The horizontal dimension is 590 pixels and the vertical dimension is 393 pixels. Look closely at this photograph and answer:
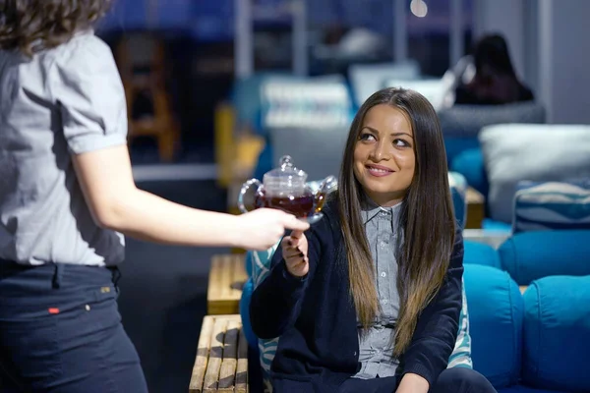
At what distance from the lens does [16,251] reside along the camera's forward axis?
1.48 m

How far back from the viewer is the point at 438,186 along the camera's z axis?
227 cm

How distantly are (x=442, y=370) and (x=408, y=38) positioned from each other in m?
8.87

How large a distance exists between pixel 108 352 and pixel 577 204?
2.23 meters

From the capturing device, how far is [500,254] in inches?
121

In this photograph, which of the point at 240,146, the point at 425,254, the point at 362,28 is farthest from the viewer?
the point at 362,28

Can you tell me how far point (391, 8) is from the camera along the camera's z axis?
10562 millimetres

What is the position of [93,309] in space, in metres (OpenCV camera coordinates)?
(-0.33, 0.19, 1.51)

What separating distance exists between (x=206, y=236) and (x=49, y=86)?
335mm

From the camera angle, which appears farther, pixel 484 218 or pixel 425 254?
pixel 484 218

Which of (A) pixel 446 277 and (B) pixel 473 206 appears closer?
(A) pixel 446 277

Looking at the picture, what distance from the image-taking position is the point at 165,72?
10.9 meters

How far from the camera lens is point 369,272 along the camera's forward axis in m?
2.21

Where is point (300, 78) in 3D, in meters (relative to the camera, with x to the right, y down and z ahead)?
(0.06, -1.29, 10.06)

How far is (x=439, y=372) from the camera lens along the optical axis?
211cm

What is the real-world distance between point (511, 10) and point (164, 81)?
4058 millimetres

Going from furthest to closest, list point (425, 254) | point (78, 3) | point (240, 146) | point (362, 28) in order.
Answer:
point (362, 28)
point (240, 146)
point (425, 254)
point (78, 3)

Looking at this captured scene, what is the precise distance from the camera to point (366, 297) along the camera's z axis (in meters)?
2.18

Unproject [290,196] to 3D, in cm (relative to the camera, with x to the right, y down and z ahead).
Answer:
(-1, 0, 163)

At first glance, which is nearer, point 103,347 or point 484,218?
point 103,347

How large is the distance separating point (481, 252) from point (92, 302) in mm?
1686

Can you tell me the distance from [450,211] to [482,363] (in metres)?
0.45

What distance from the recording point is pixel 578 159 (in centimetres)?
458
